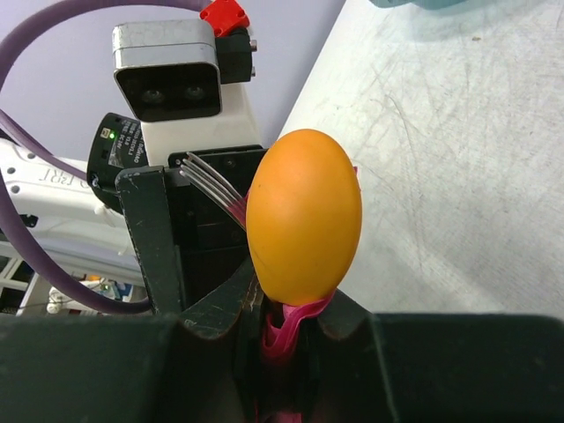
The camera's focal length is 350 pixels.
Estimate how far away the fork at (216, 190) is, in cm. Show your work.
True size ~ 1.2 cm
Edges: (209, 198), (226, 180)
Size in pixels = sqrt((226 - 209)**2 + (198 - 180)**2) = 25 px
Distance from the camera = focal length * true size / size in pixels = 350 * 1.2 / 25 = 16.8 cm
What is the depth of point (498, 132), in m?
0.296
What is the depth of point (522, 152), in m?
0.273
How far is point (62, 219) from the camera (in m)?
0.383
